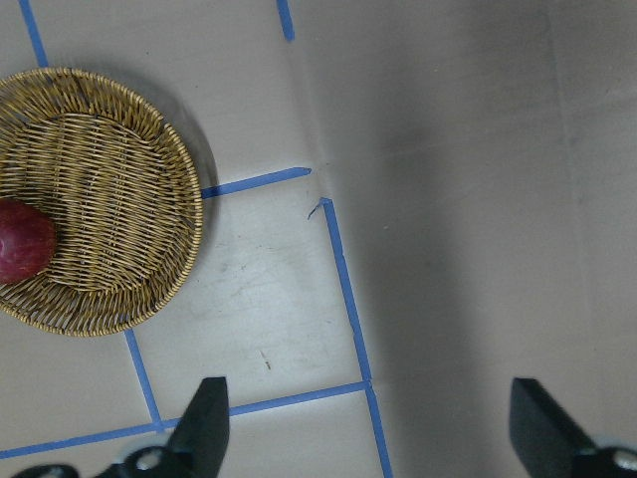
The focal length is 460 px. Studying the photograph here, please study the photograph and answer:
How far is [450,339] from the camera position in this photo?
0.479 metres

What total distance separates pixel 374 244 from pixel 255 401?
21.3 cm

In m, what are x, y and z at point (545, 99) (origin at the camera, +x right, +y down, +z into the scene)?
(0.212, -0.134, 0.436)

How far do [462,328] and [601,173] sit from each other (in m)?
0.202

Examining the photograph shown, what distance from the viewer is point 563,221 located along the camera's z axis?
45.5 centimetres

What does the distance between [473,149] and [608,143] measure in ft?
0.424

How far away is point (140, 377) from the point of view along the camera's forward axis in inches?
19.47

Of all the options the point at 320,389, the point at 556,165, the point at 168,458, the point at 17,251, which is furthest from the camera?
the point at 320,389

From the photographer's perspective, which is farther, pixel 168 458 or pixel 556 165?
pixel 556 165

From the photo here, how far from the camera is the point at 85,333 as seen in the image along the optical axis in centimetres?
45.0

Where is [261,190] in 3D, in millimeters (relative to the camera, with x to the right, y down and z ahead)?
(-59, -50, 457)

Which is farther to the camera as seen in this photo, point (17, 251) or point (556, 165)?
point (556, 165)

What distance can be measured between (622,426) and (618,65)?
371 mm

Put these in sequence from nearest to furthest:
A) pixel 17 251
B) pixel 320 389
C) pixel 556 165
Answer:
1. pixel 17 251
2. pixel 556 165
3. pixel 320 389

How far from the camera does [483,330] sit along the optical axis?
1.562ft

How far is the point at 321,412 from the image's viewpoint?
1.628 feet

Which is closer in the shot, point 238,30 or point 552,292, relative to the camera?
point 238,30

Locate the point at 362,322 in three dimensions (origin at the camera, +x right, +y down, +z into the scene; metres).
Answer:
(0.043, 0.084, 0.478)

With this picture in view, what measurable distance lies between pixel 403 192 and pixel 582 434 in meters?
0.355

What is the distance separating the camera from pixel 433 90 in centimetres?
43.7

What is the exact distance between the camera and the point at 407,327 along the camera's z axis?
47.8 cm

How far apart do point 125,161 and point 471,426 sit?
45.0cm

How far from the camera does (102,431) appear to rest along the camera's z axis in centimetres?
50.7
